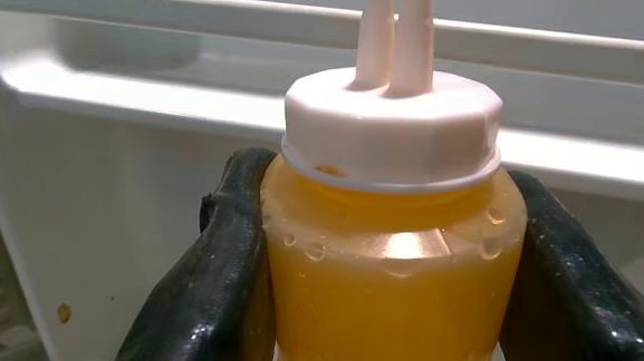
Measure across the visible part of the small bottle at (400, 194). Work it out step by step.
Physical span ≈ 4.1 cm
Opposite edges: (262, 194), (519, 194)
Span in pixels = 519 - 262 = 257 px
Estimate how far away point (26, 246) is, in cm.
24.6
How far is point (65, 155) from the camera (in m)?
0.245
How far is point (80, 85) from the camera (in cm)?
20.7
